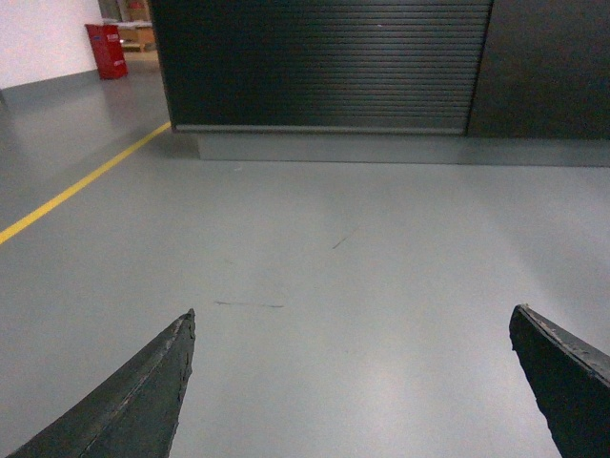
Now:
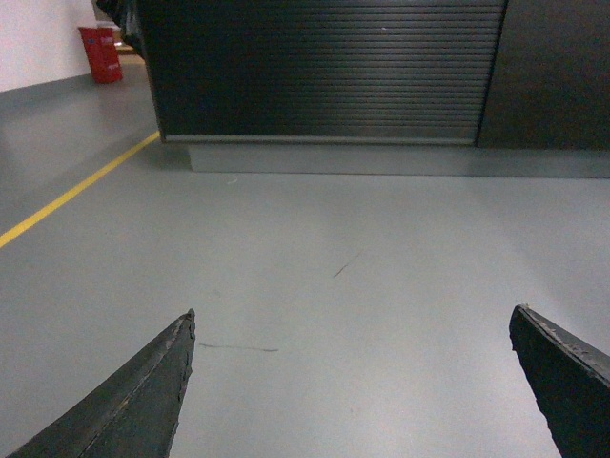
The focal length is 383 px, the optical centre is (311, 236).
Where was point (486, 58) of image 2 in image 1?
[474, 53]
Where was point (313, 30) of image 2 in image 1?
[314, 26]
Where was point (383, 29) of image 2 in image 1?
[379, 26]
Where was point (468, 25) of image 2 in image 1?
[457, 22]
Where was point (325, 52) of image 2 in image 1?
[325, 47]
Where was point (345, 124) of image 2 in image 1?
[344, 115]
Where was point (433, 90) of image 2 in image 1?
[425, 82]
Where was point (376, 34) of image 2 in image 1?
[372, 31]
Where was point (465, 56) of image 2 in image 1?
[455, 51]
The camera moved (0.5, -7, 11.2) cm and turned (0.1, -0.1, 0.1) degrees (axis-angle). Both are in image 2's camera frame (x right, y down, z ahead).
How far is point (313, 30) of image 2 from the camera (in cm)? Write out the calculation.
Same point in image 1: (314, 26)
Lens distortion: small
Corrected for the turn = (314, 26) rotated by (-0.1, 0.1, -0.1) degrees = (314, 27)
Shift in y = 27 − 30 = -3 px, too small to triangulate
Estimated depth ≈ 139.8 cm
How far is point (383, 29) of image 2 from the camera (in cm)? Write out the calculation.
Same point in image 1: (379, 26)
Lens distortion: small
Corrected for the turn = (379, 26) rotated by (-0.1, 0.1, -0.1) degrees = (379, 27)
Shift in x = 379 − 383 = -4 px, too small to triangulate
Estimated depth ≈ 137.9 cm
